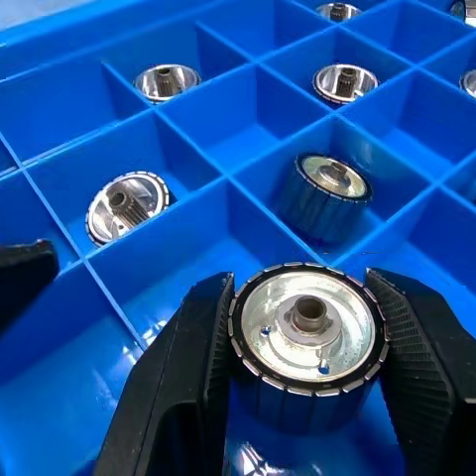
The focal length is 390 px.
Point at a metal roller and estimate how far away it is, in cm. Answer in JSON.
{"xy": [306, 342], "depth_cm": 8.0}
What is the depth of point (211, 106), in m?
0.175
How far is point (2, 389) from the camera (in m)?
0.120
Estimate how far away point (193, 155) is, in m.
0.149
